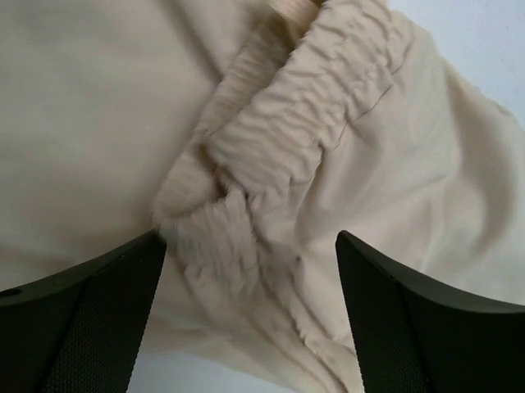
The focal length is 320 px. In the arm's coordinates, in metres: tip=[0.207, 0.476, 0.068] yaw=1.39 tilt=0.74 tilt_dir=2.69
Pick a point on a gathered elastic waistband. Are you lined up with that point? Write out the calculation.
Gathered elastic waistband: pixel (312, 106)
Going straight down, the gripper lands at: (246, 233)
Error right in the image: about 0.027 m
Error up in the image: about 0.059 m
Image right, in the arm's axes = (cos(yaw), sin(yaw)) = (cos(1.39), sin(1.39)) = (0.180, 0.984)
Image up, in the arm's axes = (-sin(yaw), cos(yaw)) = (-0.984, 0.180)
Move = error right * image right + error up * image up = 0.027 * (0.180, 0.984) + 0.059 * (-0.984, 0.180) = (-0.053, 0.037) m
Target = tip + move = (0.207, 0.476) + (-0.053, 0.037) = (0.154, 0.513) m
Length of the move = sqrt((-0.053)^2 + 0.037^2) = 0.065 m
Lined up (within 0.02 m)? 0.065 >= 0.02, so no
